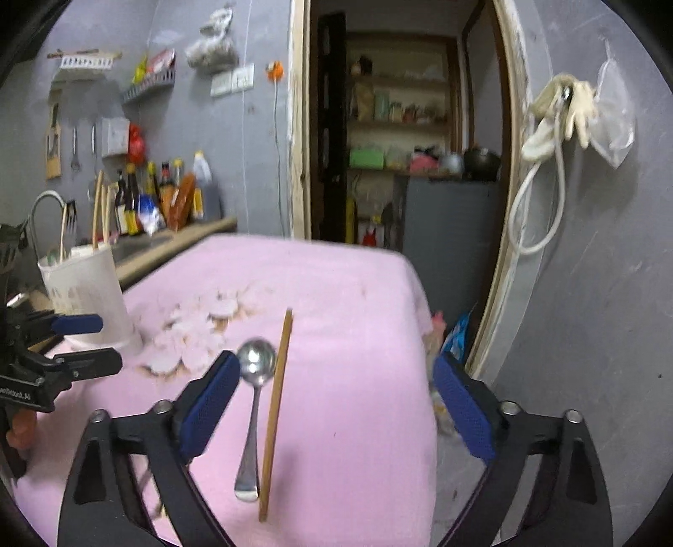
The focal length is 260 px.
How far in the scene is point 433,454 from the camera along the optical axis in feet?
0.51

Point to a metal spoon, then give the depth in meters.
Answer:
[253, 399], 0.202 meters

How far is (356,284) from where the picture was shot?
0.39m

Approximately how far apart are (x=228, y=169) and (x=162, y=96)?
52.3 centimetres

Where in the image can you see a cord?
(559, 118)

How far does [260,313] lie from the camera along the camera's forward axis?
32.8 centimetres

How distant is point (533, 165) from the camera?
1.615 feet

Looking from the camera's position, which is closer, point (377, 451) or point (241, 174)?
point (377, 451)

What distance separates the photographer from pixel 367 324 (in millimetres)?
292

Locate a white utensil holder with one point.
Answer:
[86,295]

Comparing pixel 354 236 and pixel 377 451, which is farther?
pixel 354 236

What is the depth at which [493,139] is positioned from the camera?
104.5cm

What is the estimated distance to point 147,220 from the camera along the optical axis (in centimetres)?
71.6

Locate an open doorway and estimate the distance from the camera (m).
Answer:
[399,147], 1.788 m

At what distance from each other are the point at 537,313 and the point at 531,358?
6.06 inches

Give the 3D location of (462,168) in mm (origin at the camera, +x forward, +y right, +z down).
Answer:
(1129, 666, -579)

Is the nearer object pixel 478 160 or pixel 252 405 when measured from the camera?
pixel 252 405

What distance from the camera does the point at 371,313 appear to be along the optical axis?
1.025 ft

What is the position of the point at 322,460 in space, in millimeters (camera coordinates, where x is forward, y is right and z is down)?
(148, -8, 124)

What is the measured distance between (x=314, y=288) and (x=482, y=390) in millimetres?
322

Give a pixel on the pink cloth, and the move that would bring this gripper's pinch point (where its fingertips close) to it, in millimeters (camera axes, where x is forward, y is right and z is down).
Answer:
(348, 295), offset (230, 20, -17)

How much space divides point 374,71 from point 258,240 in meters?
1.90
